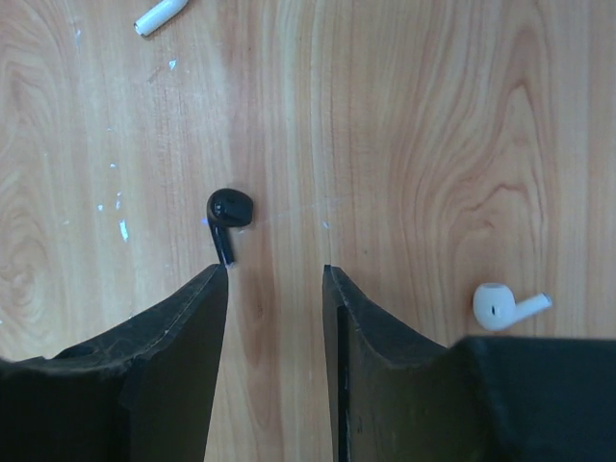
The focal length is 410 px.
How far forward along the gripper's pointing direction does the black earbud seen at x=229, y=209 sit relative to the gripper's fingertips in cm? Roughly 2.8 cm
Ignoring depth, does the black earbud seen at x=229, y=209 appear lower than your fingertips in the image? No
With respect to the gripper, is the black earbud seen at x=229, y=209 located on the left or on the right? Left
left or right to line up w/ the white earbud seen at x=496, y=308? Right
